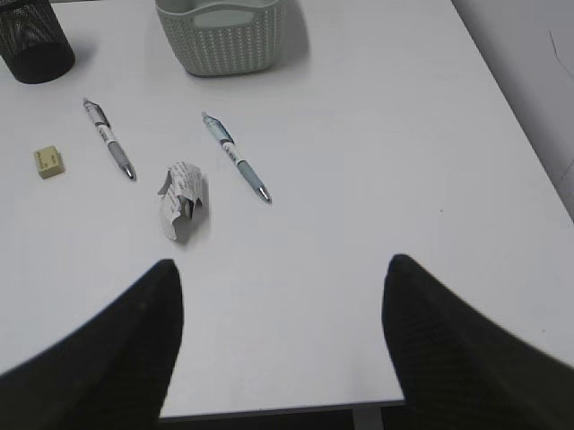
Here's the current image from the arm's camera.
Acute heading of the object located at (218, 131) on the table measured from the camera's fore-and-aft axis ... 28°
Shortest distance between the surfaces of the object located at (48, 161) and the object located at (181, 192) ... 10.6 cm
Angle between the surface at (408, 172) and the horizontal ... 0°
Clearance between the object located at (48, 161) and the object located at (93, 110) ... 4.4 cm
